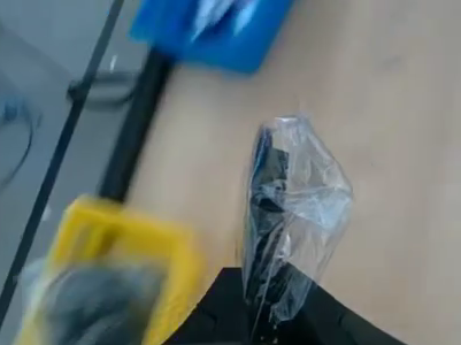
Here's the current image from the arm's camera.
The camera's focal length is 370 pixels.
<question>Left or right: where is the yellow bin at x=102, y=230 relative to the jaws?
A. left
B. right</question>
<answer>A.</answer>
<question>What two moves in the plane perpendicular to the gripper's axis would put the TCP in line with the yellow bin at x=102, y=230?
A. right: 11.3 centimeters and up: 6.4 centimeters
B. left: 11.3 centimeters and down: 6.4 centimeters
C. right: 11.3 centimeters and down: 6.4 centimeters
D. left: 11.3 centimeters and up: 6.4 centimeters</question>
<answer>B.</answer>
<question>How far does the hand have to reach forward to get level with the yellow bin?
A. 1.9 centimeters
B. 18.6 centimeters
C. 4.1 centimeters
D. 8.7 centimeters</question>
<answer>B.</answer>
